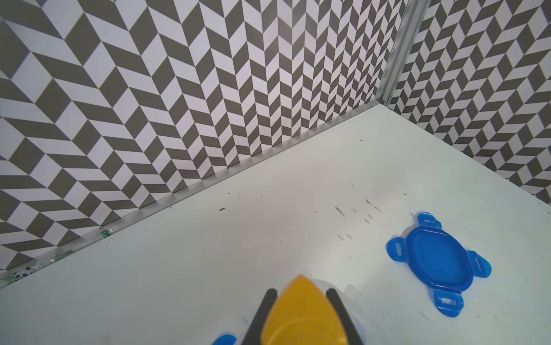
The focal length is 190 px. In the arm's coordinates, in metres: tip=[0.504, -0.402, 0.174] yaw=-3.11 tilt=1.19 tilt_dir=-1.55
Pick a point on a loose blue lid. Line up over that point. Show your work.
Loose blue lid: at (438, 262)
Going straight down, the gripper lands at: (293, 294)
Offset right in the image: about 0.194 m
Offset up in the image: about 0.072 m
Image right, in the arm's axes = (cos(yaw), sin(yaw)) = (cos(-3.11), sin(-3.11)) = (-1.000, -0.032)
Image up, in the arm's axes = (-sin(yaw), cos(yaw)) = (0.032, -1.000)
Move = offset right * image right + offset up * image up = 0.194 * (-1.000, -0.032) + 0.072 * (0.032, -1.000) = (-0.192, -0.078) m
New position = tip + move = (0.504, -0.402) + (-0.192, -0.078) = (0.312, -0.480) m
Length of the move = sqrt((-0.192)^2 + (-0.078)^2) = 0.207 m
Lined up to begin with (within 0.02 m)? 0.207 >= 0.02, so no
